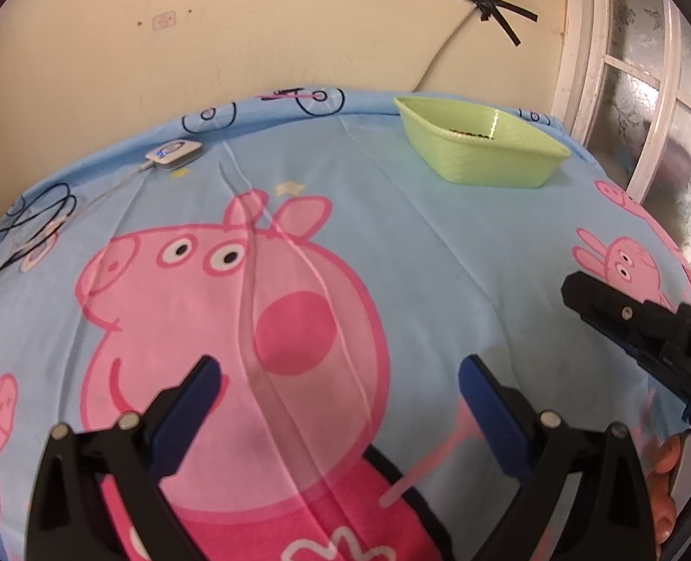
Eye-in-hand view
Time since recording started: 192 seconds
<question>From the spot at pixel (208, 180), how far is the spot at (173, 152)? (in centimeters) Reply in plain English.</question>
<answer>Straight-line distance, the spot at pixel (208, 180) to the spot at (173, 152): 11.0 centimeters.</answer>
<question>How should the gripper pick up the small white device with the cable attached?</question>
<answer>Grip it gently by its body rather than by the cable, and keep the cable from snagging.</answer>
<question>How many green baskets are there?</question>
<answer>Just one</answer>
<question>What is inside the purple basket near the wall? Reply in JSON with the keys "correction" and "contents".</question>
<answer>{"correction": "The basket near the wall is light green, not purple.", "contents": "Something dark is just visible inside, but it can't be made out clearly."}</answer>
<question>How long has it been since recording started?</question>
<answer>It has been 192 seconds since recording started.</answer>
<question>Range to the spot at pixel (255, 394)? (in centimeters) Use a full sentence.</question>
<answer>The range from the camera to the spot at pixel (255, 394) is 11.9 centimeters.</answer>
